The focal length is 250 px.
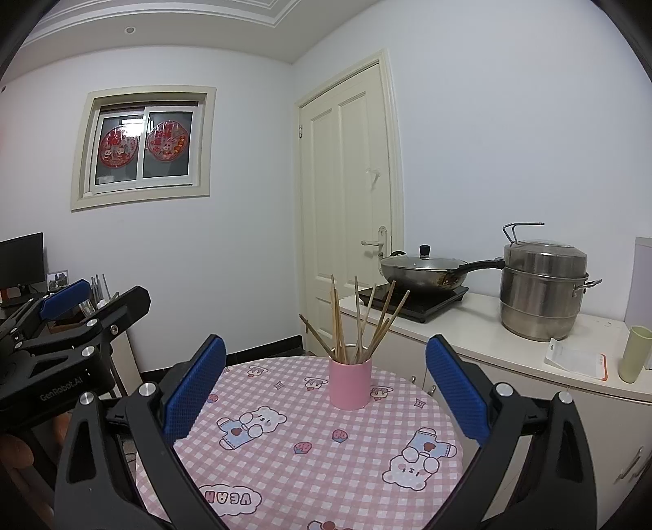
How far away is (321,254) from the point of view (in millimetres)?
1751

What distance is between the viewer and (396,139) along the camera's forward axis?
111.1 centimetres

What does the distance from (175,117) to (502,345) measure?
7.136 ft

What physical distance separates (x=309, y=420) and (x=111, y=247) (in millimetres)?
1606

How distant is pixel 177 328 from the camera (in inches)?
59.10

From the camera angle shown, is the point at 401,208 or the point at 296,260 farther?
the point at 296,260

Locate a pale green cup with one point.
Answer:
[634, 355]

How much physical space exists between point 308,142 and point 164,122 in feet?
3.666

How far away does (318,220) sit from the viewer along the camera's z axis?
173.8cm

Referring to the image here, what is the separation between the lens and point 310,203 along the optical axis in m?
1.782

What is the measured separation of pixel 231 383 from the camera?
50.6 centimetres

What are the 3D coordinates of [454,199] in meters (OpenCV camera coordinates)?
(0.550, -0.280, 0.934)

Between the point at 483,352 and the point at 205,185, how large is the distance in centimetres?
175.1

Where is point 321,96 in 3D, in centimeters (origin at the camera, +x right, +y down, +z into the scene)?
(-2.1, -122.3, 152.8)

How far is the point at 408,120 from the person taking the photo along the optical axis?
1038 millimetres

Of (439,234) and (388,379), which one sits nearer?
(388,379)

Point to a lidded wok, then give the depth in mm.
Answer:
[424, 271], 703 mm

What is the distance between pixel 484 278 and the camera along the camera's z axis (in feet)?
2.858

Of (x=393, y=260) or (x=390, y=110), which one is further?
(x=390, y=110)

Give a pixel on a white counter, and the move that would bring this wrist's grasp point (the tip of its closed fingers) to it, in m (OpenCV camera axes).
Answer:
(489, 338), offset (0.415, 0.147, 0.386)

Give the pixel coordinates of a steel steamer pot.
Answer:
(544, 292)
